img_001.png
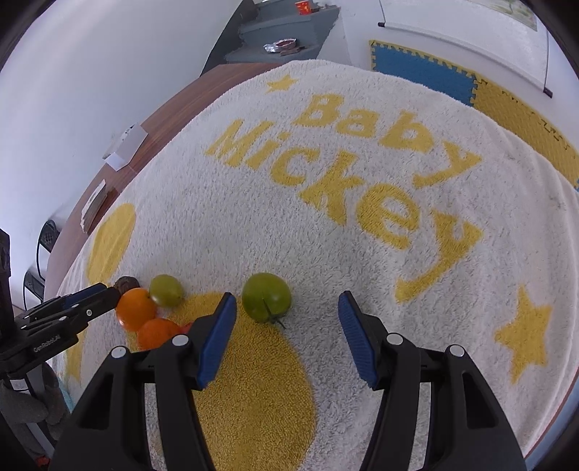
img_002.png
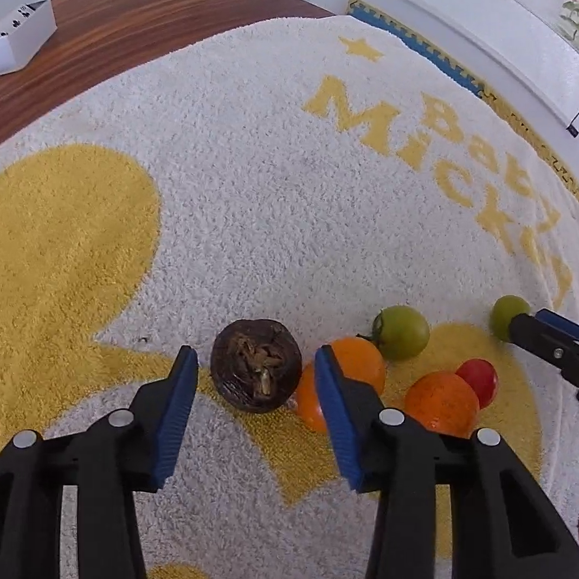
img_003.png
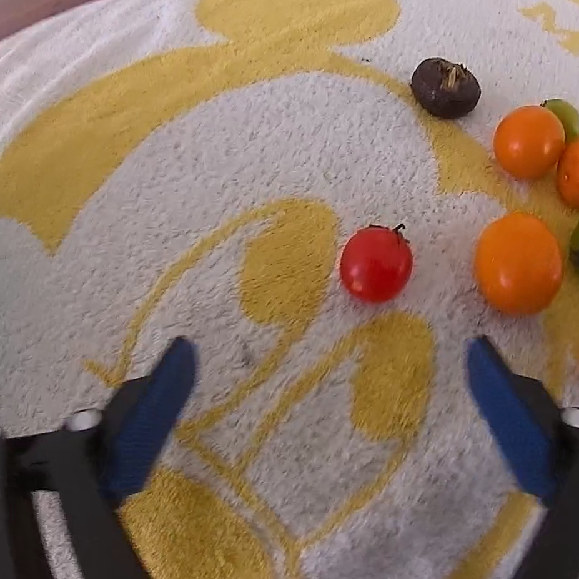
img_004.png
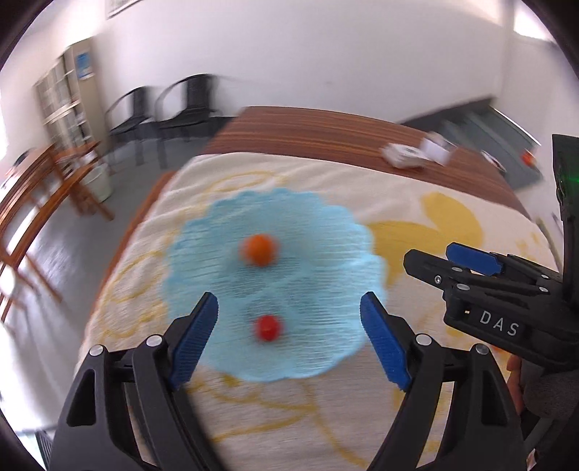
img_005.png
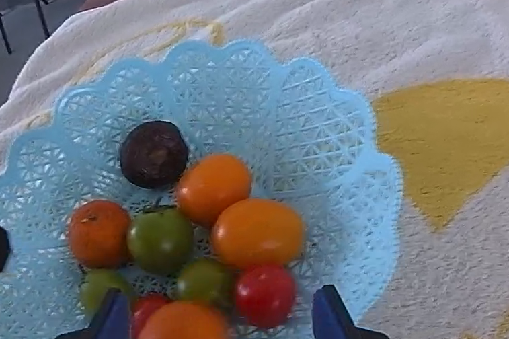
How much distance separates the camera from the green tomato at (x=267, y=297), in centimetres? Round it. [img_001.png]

12 centimetres

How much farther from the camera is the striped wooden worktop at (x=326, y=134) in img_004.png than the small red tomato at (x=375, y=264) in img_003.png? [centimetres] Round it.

39 centimetres

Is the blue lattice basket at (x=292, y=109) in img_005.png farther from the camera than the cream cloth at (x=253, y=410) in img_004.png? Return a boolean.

true

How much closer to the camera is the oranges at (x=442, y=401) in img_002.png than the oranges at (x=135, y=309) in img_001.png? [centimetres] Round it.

2 centimetres

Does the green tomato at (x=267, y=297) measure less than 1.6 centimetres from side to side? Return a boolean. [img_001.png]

false

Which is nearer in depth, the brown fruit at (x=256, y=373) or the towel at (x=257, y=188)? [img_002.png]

the brown fruit

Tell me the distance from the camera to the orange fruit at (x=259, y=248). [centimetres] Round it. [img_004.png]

24 centimetres

